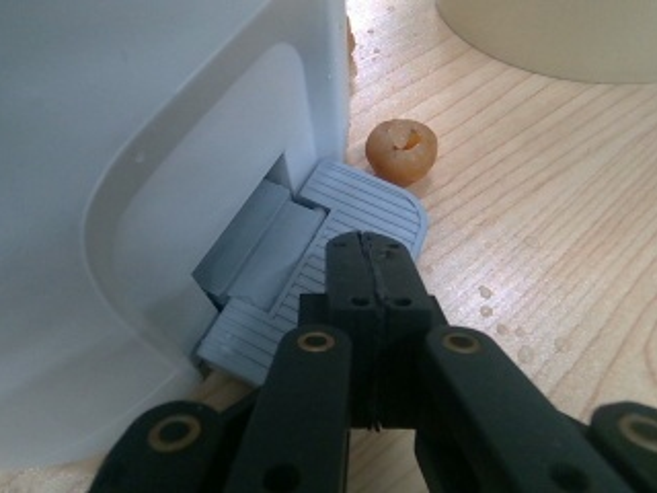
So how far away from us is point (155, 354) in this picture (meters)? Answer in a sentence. Looking through the camera, point (155, 354) is about 0.089 meters away.
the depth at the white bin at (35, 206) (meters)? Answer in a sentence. In camera coordinates, the white bin at (35, 206) has a depth of 0.055 meters.
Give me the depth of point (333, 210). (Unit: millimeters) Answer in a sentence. The estimated depth of point (333, 210) from the camera is 124 millimeters.
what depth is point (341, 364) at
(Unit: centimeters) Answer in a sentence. The range from the camera to point (341, 364) is 6.5 centimeters.
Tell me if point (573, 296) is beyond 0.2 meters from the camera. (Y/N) N
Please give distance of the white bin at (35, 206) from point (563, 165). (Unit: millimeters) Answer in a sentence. From the white bin at (35, 206) to point (563, 165) it is 142 millimeters.
